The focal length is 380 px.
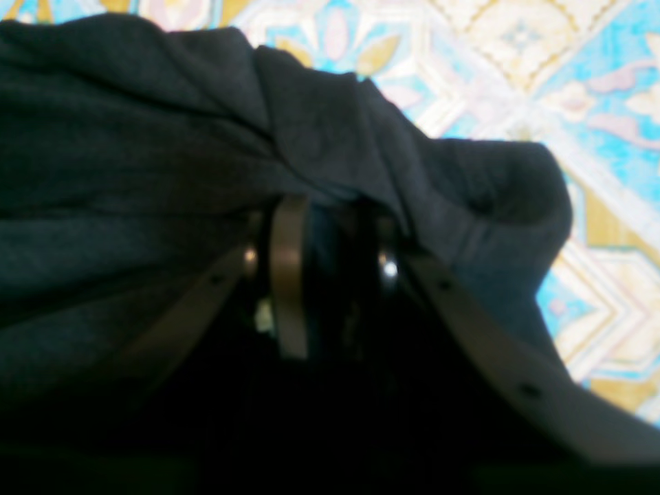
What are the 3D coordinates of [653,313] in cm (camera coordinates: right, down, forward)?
(9.3, 1.9, 10.8)

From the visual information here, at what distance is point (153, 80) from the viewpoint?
121 mm

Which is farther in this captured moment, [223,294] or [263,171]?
[263,171]

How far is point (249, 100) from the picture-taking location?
0.120m

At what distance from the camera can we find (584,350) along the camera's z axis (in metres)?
0.107

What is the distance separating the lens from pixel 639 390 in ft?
0.345

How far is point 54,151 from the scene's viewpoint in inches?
4.81

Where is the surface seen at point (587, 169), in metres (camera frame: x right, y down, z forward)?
(0.080, -0.024, 0.117)

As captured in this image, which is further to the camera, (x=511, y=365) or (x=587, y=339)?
(x=587, y=339)

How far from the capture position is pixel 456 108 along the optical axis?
0.402 feet

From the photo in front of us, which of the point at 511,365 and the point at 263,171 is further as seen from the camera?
the point at 263,171

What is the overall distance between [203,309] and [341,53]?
9.9cm

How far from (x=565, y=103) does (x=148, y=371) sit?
5.41 inches

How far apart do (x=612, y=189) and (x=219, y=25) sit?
0.464 feet

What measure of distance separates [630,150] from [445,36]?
2.71 inches

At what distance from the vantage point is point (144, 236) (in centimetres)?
11.9

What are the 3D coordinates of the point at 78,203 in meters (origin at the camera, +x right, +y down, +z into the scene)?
(-0.083, -0.015, 0.123)

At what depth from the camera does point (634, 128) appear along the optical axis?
118 mm

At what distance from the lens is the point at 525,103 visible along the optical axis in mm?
121

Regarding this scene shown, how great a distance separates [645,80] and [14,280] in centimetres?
21.0

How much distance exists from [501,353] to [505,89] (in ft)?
0.312
